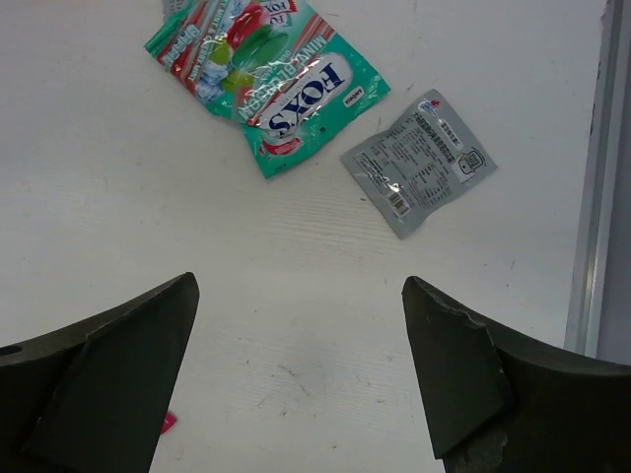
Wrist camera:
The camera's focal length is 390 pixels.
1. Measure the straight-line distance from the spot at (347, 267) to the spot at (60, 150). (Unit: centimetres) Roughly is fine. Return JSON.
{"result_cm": 28}
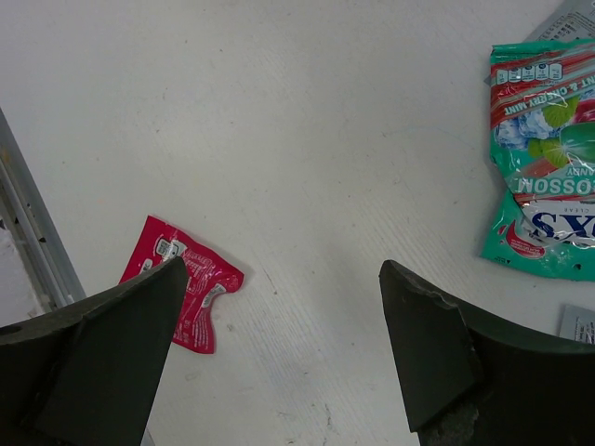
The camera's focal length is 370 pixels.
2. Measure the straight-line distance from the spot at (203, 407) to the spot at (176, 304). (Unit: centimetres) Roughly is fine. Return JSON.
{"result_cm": 20}
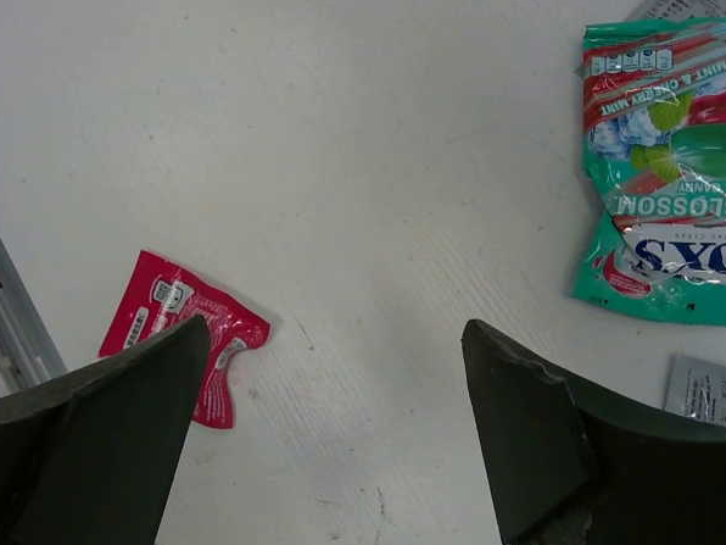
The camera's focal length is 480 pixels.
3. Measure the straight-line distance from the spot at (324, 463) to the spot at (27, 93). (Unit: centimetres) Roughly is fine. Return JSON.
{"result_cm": 34}
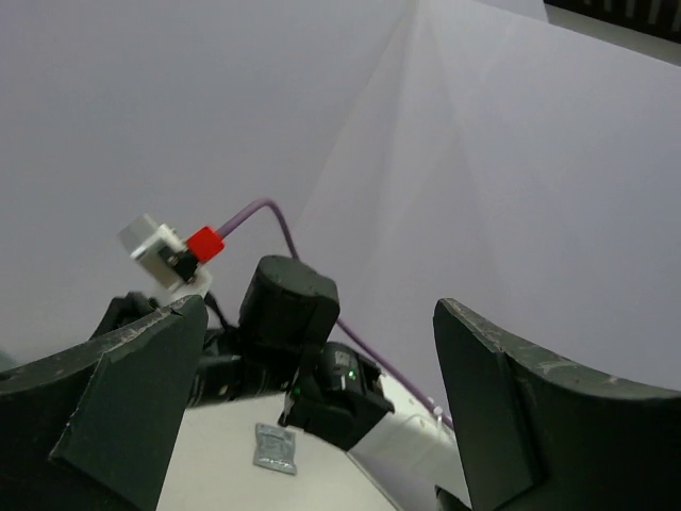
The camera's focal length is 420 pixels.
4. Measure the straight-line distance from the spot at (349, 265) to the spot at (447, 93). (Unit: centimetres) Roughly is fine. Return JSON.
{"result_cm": 43}
